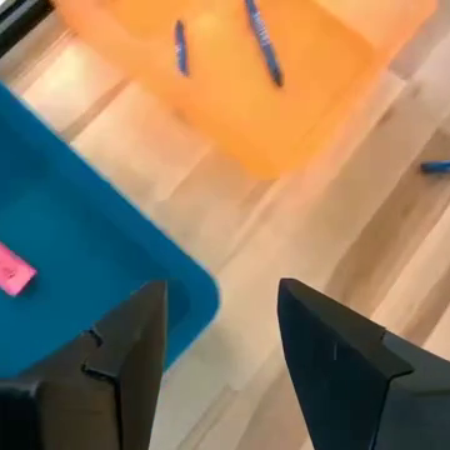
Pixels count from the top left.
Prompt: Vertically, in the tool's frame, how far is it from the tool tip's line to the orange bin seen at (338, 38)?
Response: Roughly 3.7 inches up.

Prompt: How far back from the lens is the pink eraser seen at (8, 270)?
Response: About 11.4 inches.

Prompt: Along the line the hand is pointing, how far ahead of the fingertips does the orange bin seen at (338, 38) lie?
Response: Looks like 11.8 inches.

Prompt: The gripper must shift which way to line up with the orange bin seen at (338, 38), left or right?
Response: My answer: right.

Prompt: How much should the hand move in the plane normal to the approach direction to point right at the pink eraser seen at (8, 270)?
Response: Go 5.7 inches left and 2.8 inches down.

